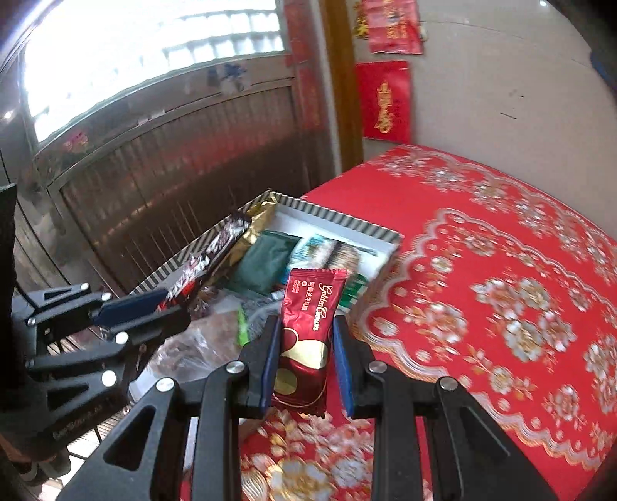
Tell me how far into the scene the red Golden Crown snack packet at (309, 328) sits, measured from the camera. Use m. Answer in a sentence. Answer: The z-distance from the camera to the red Golden Crown snack packet at (309, 328) is 0.117 metres.
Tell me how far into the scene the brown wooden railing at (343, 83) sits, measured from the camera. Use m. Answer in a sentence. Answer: The z-distance from the camera to the brown wooden railing at (343, 83) is 0.552 metres.
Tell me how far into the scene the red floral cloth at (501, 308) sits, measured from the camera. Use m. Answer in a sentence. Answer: The z-distance from the camera to the red floral cloth at (501, 308) is 0.192 metres.
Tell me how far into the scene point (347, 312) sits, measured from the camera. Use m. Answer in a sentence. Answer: The z-distance from the camera to point (347, 312) is 0.191 metres.
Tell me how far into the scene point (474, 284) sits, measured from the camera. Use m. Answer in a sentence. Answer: The z-distance from the camera to point (474, 284) is 0.223 metres.
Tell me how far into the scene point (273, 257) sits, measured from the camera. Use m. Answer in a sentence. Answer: The z-distance from the camera to point (273, 257) is 0.257 metres.
